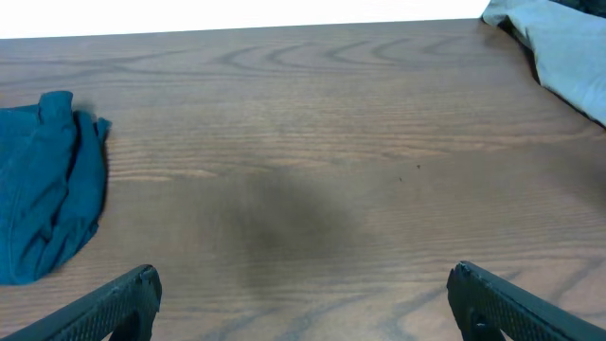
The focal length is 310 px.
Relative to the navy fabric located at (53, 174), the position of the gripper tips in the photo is lower.
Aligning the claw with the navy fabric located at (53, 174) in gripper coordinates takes 31.2 centimetres to the left and 9.8 centimetres down.
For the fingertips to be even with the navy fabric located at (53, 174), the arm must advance 26.5 centimetres.
